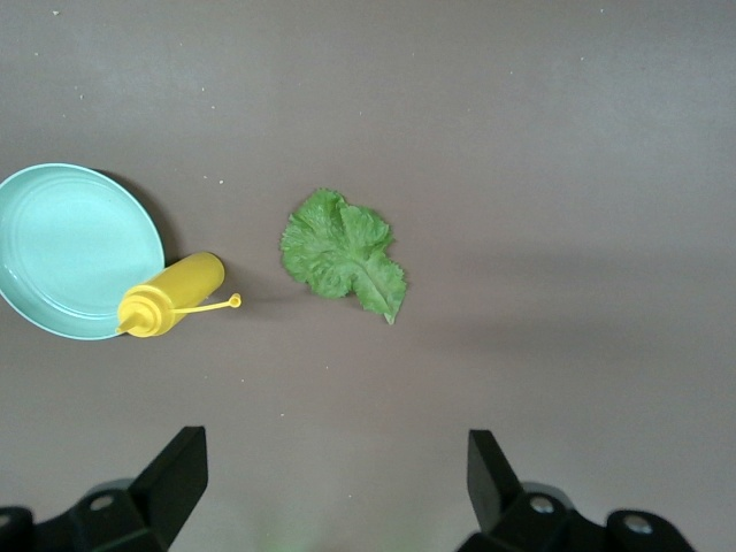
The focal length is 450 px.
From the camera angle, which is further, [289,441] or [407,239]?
[289,441]

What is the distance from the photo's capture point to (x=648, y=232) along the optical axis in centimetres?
49.9

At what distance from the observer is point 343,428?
570 mm

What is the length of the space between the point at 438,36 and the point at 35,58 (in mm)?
413

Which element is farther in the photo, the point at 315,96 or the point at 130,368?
the point at 130,368

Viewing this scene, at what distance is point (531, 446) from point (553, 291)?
8.34 inches

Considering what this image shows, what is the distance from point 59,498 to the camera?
23.66 inches

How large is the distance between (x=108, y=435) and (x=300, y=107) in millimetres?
481

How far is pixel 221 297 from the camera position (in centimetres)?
52.2

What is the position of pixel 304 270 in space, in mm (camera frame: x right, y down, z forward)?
(-76, -8, 504)

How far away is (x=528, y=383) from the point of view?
0.551m

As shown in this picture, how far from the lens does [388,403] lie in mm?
559

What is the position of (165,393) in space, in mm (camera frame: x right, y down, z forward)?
(-260, 146, 558)

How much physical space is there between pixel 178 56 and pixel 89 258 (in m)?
0.245

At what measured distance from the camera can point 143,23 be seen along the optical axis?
44.4cm

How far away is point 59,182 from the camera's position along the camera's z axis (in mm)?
477

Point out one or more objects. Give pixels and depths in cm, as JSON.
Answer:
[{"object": "bottle", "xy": [171, 297], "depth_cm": 38.4}, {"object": "lettuce", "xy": [340, 254], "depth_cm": 49.7}]

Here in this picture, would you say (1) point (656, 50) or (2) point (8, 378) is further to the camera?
(2) point (8, 378)
